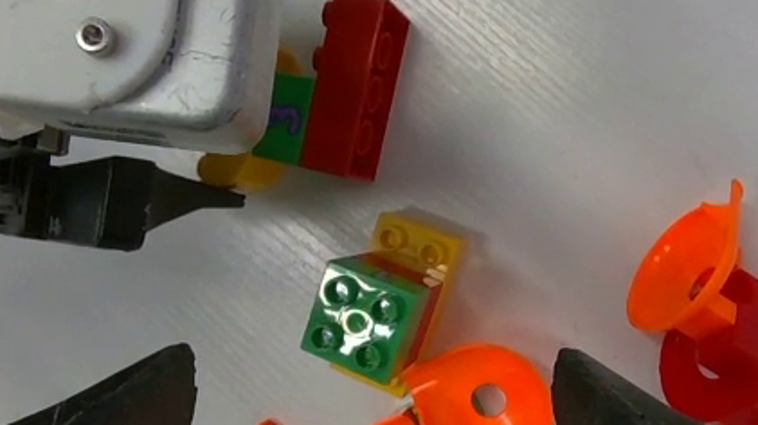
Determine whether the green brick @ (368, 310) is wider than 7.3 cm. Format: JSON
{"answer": false}

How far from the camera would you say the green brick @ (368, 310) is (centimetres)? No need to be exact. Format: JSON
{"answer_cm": 22}

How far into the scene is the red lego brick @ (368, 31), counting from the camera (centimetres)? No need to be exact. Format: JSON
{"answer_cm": 25}

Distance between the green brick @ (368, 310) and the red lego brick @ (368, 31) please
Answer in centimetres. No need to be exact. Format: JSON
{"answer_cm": 10}

